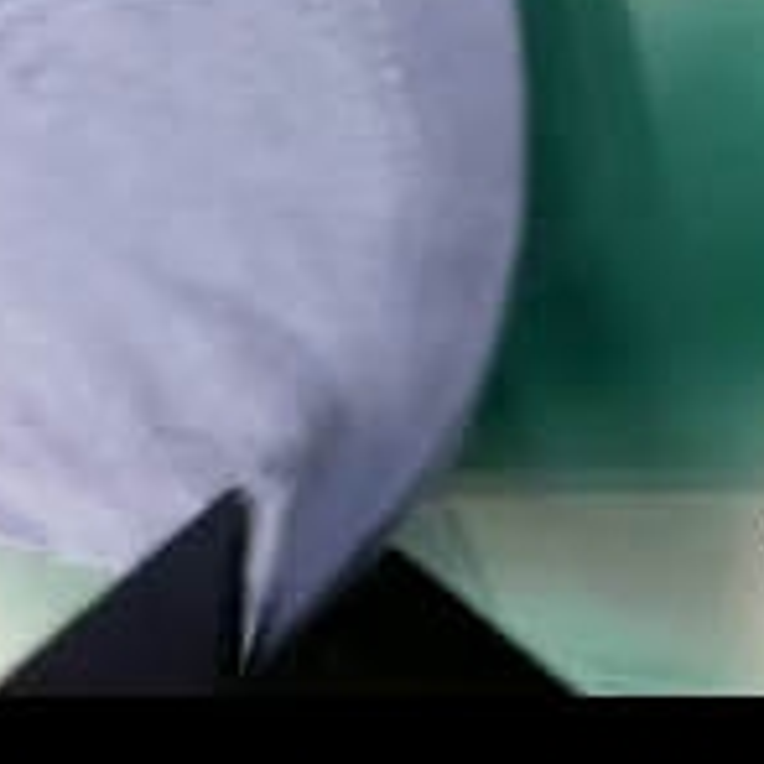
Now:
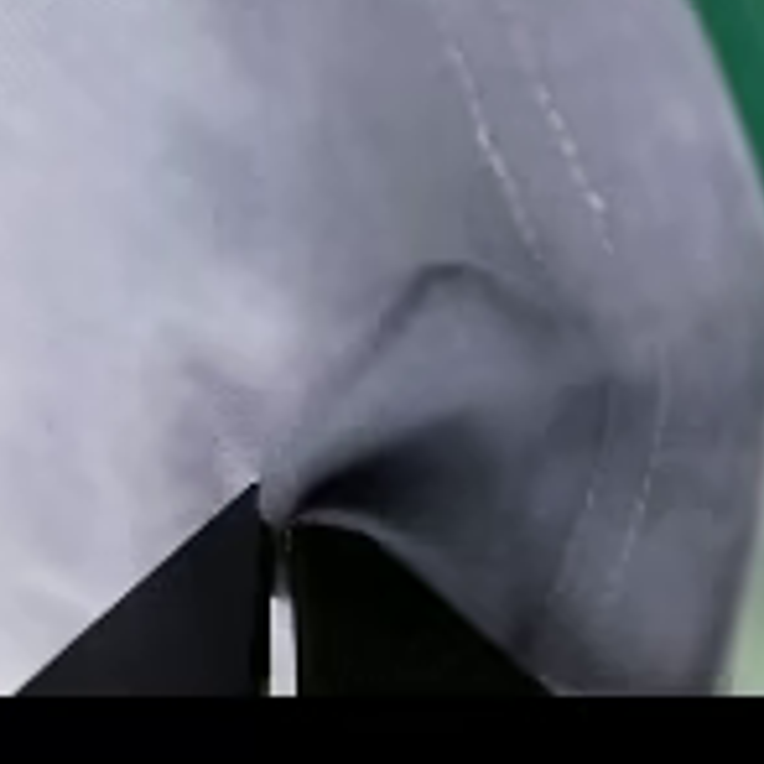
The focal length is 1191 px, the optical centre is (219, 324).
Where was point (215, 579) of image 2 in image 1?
on the gripper
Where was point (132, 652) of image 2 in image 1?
on the gripper
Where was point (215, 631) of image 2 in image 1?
on the gripper
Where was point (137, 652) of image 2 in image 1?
on the gripper
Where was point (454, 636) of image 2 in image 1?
on the gripper
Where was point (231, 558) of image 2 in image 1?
on the gripper
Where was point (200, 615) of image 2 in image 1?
on the gripper
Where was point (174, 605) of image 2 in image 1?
on the gripper
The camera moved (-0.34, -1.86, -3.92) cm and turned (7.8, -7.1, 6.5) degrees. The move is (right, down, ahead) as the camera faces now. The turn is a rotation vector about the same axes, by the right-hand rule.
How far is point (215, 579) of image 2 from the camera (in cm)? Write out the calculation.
Match in image 1: it moves with the camera, so can't triangulate
Depth ~ 13.4 cm
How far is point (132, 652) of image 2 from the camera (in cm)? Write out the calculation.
Match in image 1: it moves with the camera, so can't triangulate
Depth ~ 11.6 cm
